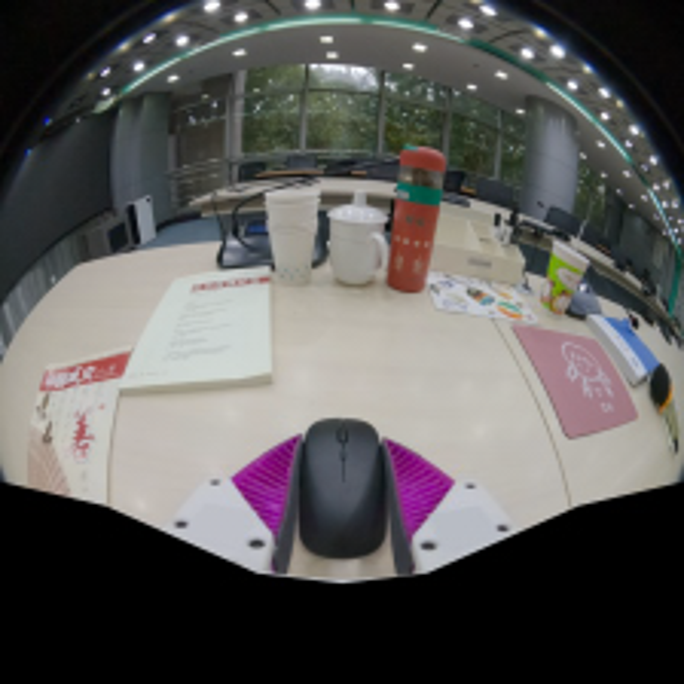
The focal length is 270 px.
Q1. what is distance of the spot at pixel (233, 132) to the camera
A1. The depth is 338 cm.

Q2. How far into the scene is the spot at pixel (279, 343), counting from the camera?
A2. 29 cm from the camera.

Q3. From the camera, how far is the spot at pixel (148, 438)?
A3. Depth: 18 cm.

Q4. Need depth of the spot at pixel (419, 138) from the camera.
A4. I'd estimate 383 cm.

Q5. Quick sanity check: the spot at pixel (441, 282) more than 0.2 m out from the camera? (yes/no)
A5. Yes

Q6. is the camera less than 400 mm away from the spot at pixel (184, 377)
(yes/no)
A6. Yes

